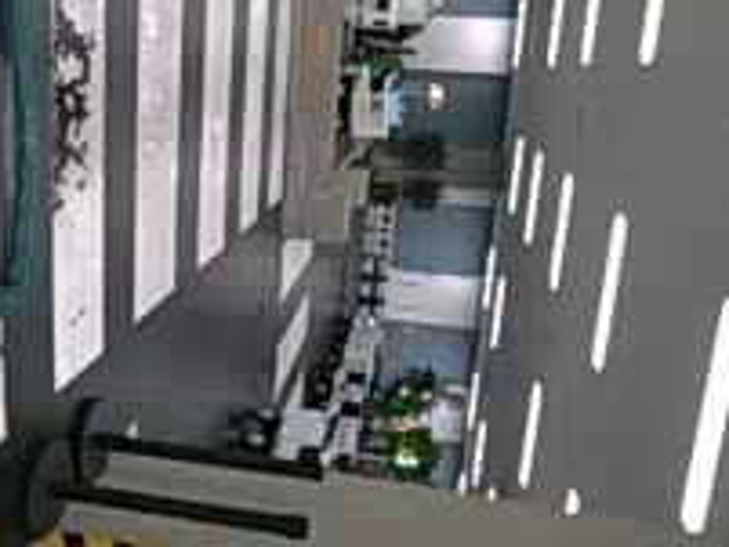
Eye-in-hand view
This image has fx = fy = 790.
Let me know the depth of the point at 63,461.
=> From where the picture was taken, the point at 63,461 is about 2.53 m away.
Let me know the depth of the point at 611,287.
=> From where the picture was taken, the point at 611,287 is about 6.41 m away.
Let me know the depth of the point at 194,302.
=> From where the picture was taken, the point at 194,302 is about 4.15 m away.
